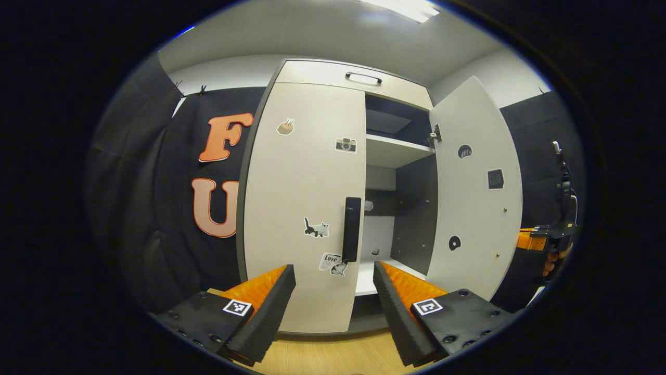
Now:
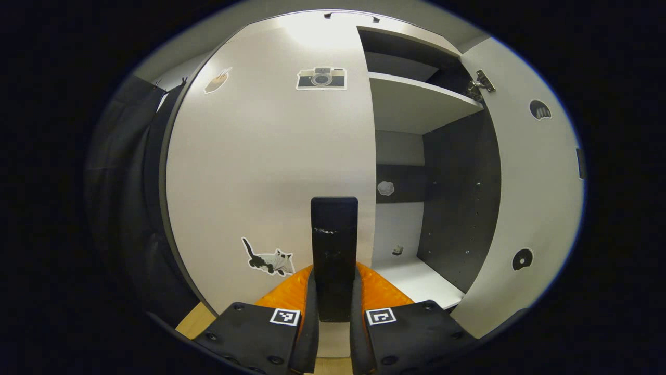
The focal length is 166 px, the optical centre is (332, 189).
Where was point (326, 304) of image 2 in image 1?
[347, 248]
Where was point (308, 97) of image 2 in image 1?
[339, 155]
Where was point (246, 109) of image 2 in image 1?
[311, 154]
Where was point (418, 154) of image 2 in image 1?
[392, 182]
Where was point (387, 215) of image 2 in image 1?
[369, 225]
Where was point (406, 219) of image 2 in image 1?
[382, 228]
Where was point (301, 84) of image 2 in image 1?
[336, 147]
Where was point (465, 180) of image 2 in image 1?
[420, 199]
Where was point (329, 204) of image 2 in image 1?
[352, 199]
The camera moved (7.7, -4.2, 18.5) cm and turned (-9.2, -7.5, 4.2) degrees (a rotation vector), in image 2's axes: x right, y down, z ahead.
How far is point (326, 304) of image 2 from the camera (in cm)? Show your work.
Match in image 1: (347, 248)
Lens distortion: too large to triangulate
Depth ≈ 11.1 cm
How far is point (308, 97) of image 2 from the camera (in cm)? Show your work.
Match in image 1: (339, 155)
Lens distortion: too large to triangulate
Depth ≈ 13.3 cm
